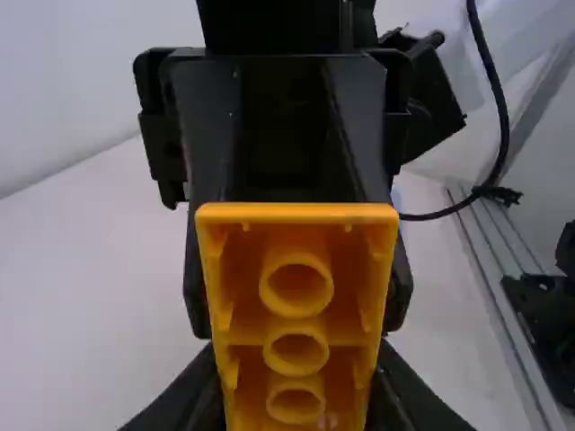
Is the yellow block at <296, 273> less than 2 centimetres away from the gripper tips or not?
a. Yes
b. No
b
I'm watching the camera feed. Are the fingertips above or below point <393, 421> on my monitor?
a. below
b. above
b
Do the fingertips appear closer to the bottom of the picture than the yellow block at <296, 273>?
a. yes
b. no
a
